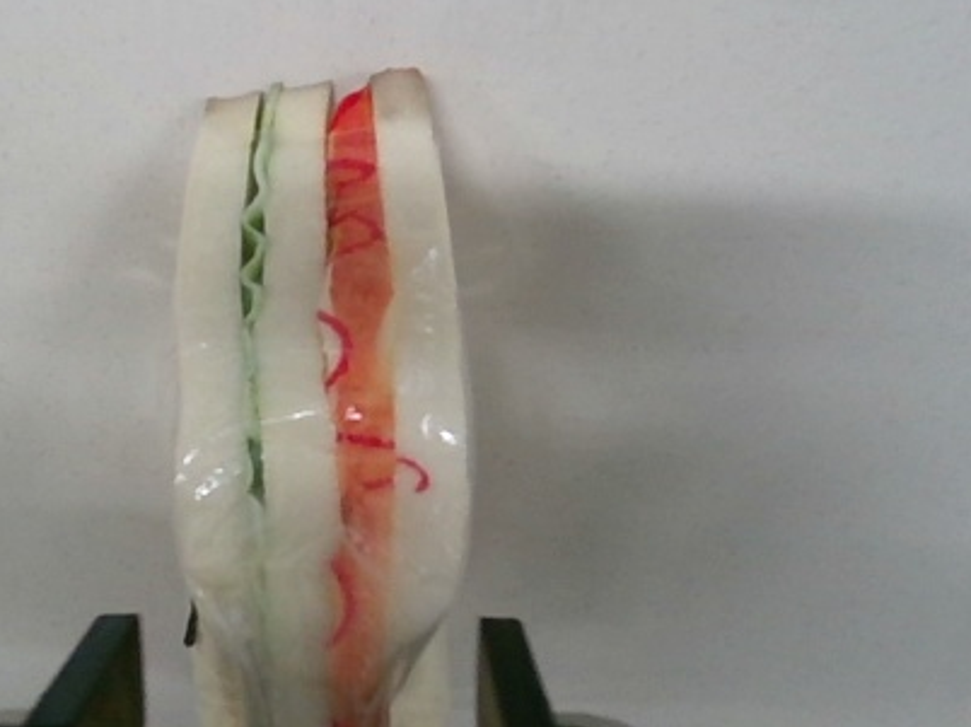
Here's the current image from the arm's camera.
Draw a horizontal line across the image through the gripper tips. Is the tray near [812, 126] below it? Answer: No
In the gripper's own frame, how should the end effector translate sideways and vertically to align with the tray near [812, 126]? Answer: Right by 103 mm / up by 94 mm
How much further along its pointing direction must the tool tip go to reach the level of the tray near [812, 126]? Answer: 49 mm
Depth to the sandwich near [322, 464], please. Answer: 140 mm
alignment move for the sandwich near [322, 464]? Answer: Right by 3 mm / up by 40 mm
